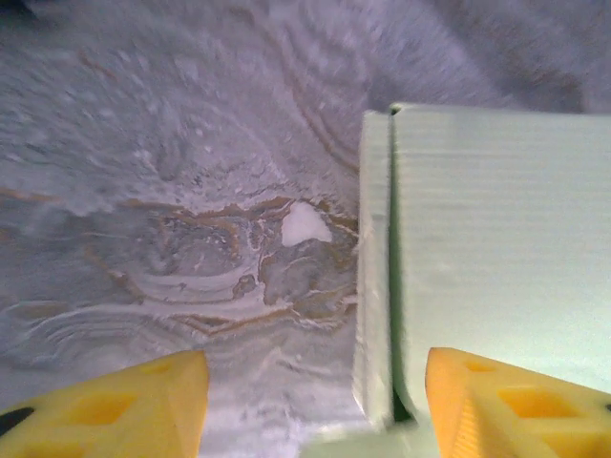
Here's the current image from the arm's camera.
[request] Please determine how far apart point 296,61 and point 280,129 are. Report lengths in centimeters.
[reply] Approximately 3.2 centimeters
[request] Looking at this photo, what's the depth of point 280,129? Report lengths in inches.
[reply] Approximately 6.1 inches
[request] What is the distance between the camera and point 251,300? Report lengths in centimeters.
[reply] Approximately 14.1 centimeters
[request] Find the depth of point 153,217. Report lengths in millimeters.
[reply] Approximately 132 millimeters
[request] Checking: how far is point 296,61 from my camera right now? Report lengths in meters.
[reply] Approximately 0.160 meters
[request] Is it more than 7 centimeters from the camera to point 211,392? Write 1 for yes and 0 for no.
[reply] 1
